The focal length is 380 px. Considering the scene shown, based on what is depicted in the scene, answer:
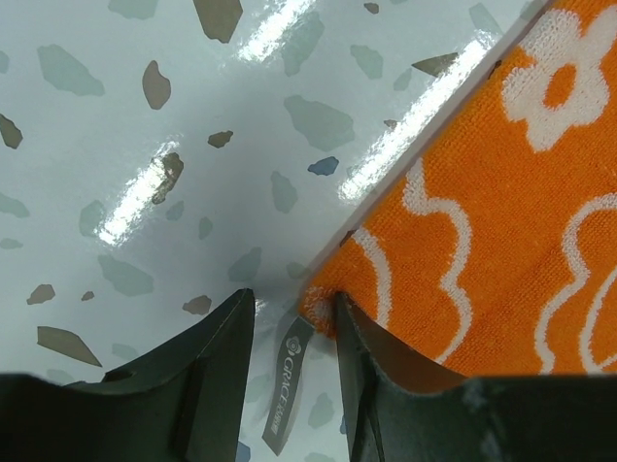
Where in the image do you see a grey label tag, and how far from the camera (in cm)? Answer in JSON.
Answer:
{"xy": [289, 381], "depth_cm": 16.6}

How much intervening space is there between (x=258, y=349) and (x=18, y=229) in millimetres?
98

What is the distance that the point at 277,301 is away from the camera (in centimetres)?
15.4

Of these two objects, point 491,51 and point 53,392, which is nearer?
point 53,392

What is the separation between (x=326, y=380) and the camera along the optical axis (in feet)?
0.561

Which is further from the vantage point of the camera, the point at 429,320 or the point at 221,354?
the point at 429,320

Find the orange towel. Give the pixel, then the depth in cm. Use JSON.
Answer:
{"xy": [502, 221], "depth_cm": 14.9}

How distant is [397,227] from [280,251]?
0.152 feet

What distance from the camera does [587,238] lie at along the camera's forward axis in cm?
15.5

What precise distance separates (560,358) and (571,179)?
8.7cm

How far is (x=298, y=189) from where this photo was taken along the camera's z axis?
5.51 inches

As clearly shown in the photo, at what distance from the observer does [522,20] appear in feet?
0.430

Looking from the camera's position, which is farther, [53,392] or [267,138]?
[267,138]

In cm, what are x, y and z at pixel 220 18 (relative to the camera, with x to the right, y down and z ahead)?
(-2.8, -6.6, 11.8)

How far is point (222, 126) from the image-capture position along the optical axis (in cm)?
12.9

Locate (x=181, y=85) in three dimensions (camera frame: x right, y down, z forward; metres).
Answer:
(-0.041, -0.047, 0.123)

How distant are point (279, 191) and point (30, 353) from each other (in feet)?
0.379

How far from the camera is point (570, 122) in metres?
0.139

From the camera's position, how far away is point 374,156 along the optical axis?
140 mm
